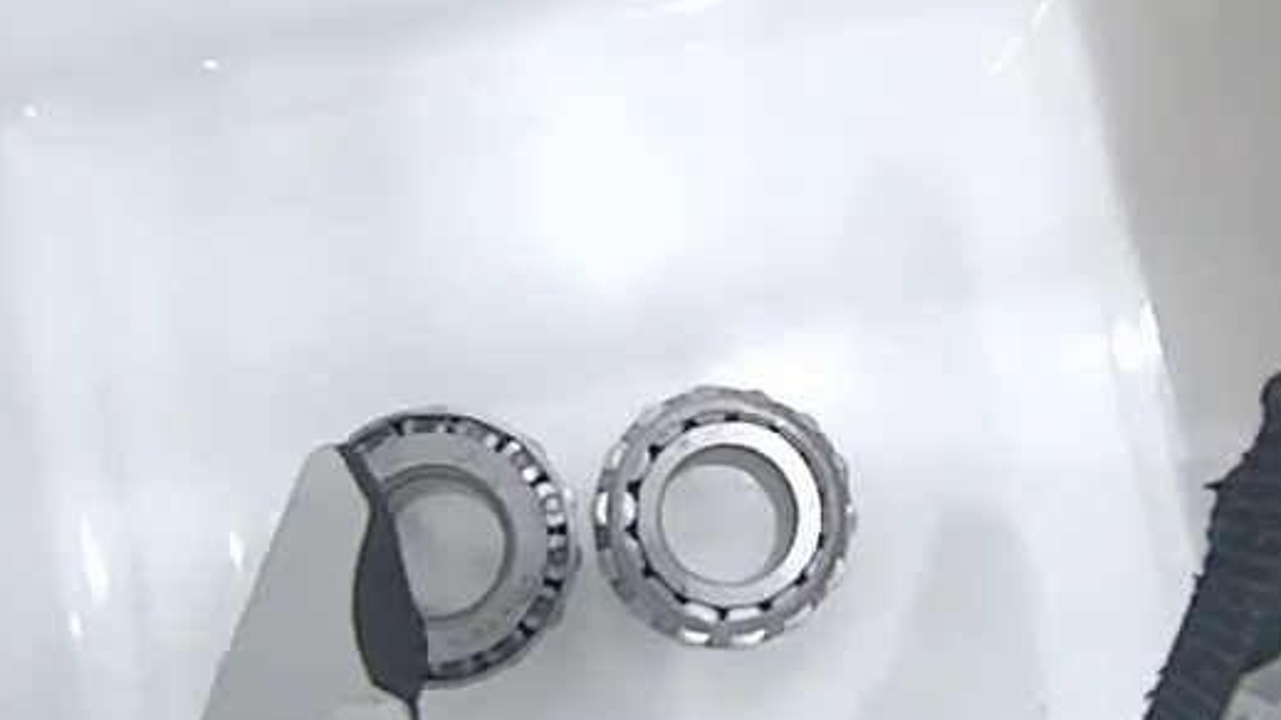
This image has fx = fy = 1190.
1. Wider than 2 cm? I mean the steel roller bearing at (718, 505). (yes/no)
Yes.
